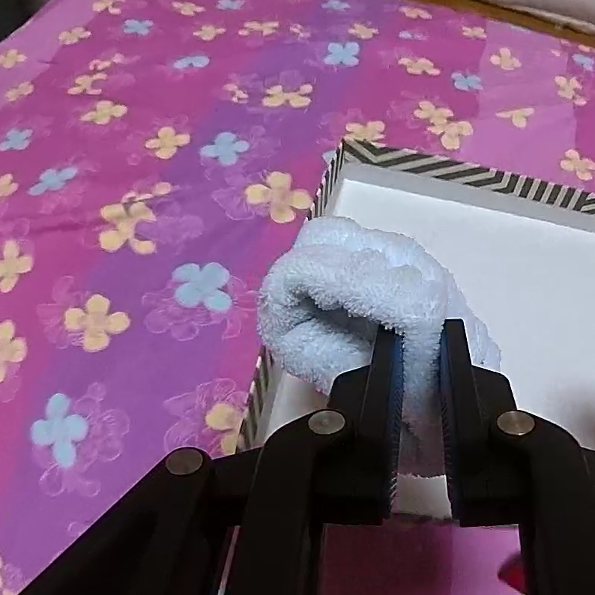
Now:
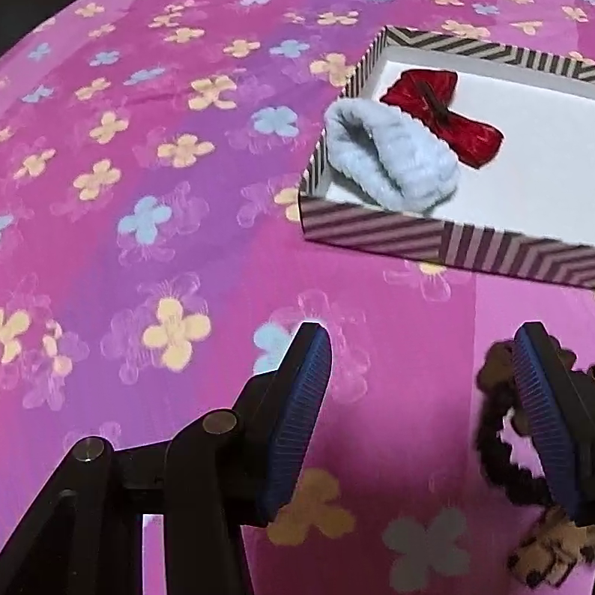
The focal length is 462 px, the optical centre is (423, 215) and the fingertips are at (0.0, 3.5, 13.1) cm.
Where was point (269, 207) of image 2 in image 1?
[200, 432]
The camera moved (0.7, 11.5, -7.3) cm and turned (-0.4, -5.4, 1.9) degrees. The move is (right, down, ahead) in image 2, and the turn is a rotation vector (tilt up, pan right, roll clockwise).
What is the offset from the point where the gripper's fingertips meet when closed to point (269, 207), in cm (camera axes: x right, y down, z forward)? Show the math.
Match in image 1: (200, 432)
Lens distortion: too large to triangulate
Depth: about 27.7 cm
Right of the camera: about -9.6 cm
Down from the camera: about -0.5 cm
From the fingertips = (right, down, depth) - fingertips = (-9.6, -0.5, 27.7) - (0.0, 3.5, 13.1) = (-9.6, -4.0, 14.6) cm
Would closing now pinch that exact spot? no
